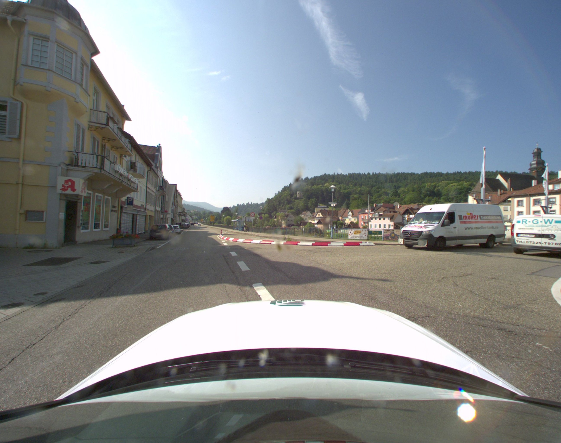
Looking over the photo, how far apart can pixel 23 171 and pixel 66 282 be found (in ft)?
29.3

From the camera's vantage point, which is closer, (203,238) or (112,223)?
(112,223)

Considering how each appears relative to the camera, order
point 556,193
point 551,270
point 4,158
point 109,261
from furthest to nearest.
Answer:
point 556,193, point 4,158, point 109,261, point 551,270

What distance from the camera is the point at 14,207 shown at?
9728 mm

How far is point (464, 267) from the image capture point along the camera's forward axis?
668 centimetres

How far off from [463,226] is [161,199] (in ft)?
165

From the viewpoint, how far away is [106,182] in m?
13.7

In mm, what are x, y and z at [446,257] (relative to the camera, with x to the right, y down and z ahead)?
(6463, 1476, 8359)

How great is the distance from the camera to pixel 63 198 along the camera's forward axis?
10518mm

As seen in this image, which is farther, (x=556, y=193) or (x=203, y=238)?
(x=556, y=193)

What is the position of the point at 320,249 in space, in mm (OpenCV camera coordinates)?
(1952, 1568, 11247)

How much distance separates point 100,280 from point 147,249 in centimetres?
621

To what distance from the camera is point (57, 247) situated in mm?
10177

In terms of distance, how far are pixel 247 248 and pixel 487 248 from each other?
1339cm

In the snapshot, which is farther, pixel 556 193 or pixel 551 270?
pixel 556 193

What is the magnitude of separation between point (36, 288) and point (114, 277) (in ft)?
4.58

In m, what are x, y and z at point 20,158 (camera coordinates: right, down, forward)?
(-12.30, -2.84, 9.79)

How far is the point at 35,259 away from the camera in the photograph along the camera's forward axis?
25.6 feet

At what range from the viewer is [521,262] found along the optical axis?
746 cm

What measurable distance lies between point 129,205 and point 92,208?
189 inches

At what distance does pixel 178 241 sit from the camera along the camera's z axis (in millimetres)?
18212

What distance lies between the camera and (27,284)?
5.06 meters

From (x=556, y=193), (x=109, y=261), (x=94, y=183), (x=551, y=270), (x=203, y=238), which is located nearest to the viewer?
(x=551, y=270)
